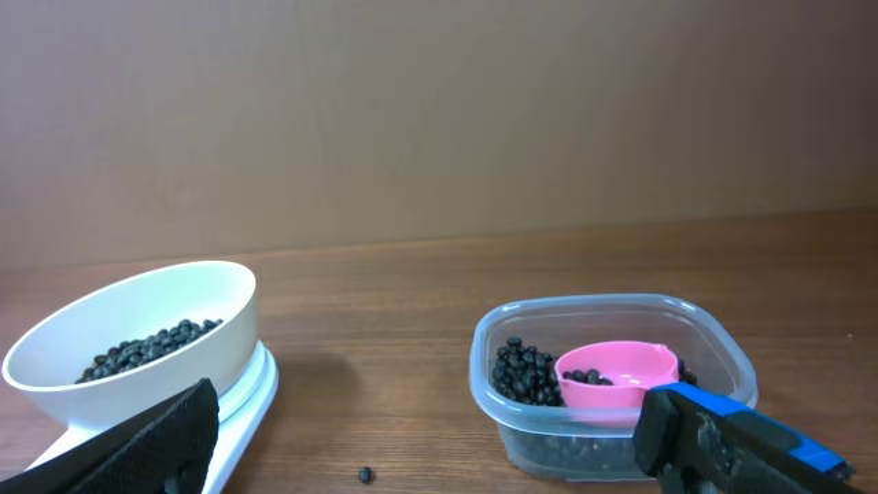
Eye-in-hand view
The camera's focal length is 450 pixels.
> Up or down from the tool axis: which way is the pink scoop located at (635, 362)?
down
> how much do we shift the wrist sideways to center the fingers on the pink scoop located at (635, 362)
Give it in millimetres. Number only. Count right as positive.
137
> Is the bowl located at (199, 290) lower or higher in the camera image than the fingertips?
higher
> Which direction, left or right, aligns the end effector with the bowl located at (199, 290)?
left
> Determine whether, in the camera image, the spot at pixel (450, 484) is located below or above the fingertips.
below
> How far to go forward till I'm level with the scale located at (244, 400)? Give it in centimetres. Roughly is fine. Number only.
19
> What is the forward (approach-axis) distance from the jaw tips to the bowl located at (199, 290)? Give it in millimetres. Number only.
283
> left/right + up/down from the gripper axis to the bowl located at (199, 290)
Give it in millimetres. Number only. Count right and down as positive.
[-220, 136]
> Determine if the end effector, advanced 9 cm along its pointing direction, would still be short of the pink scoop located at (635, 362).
yes
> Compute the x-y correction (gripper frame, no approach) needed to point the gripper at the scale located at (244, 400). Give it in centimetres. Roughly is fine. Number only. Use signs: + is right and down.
[-15, 18]
